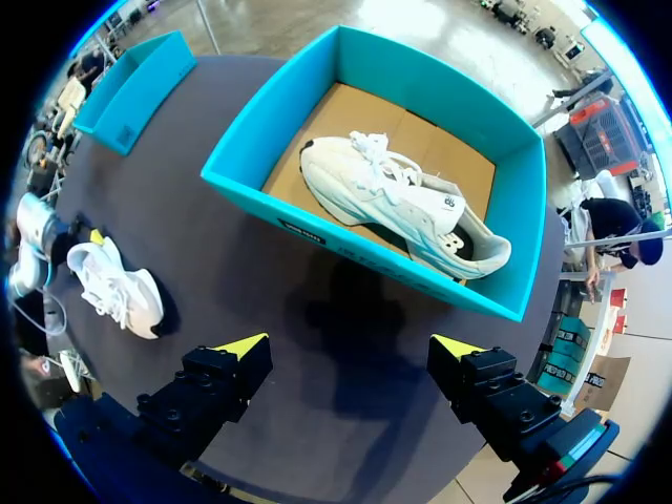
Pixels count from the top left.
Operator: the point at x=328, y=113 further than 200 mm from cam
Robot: Yes
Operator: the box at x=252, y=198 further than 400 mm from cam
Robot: No
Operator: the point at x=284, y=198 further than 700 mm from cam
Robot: No
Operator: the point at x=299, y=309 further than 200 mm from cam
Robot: Yes
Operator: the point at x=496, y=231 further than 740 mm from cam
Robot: No
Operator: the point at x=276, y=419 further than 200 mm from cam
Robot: Yes
